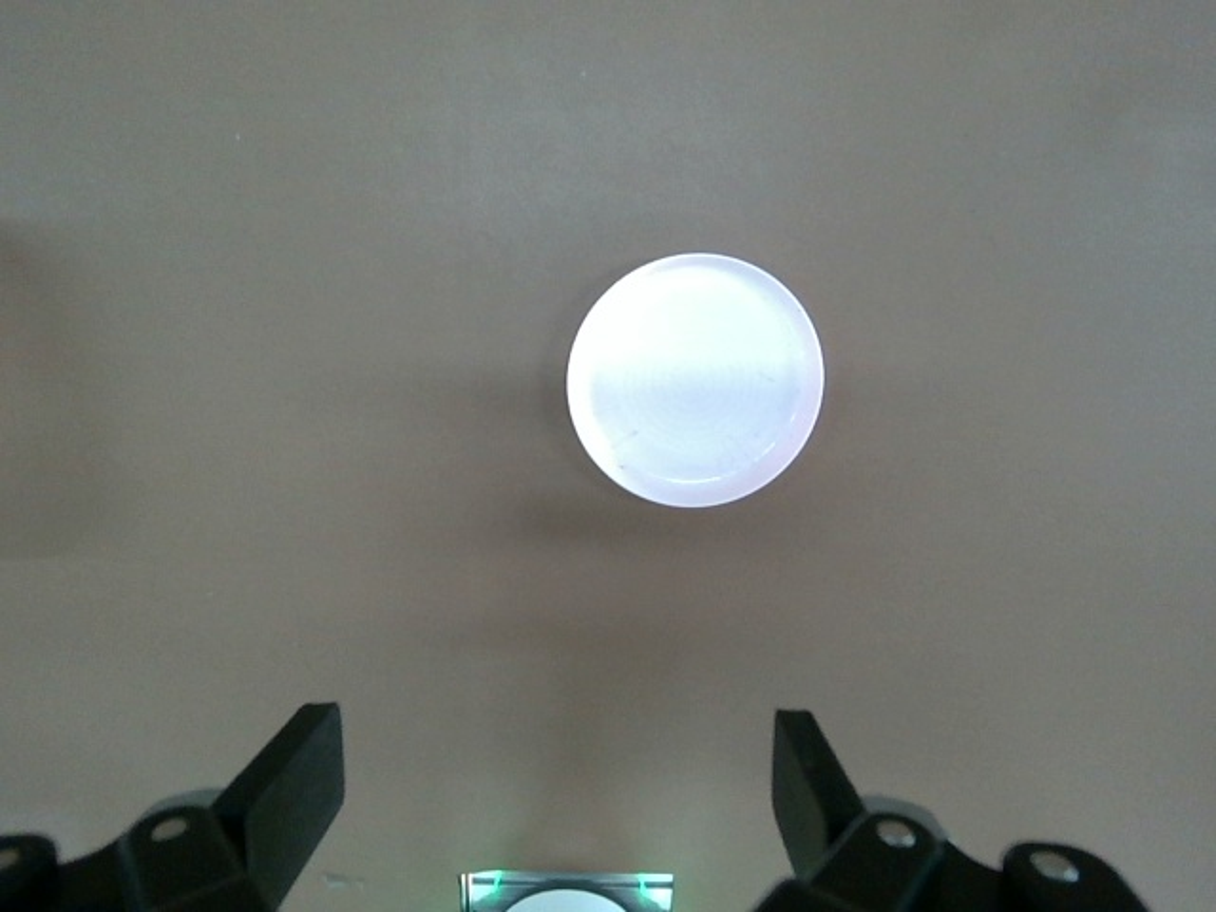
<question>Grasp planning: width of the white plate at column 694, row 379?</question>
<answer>About 18.6 centimeters</answer>
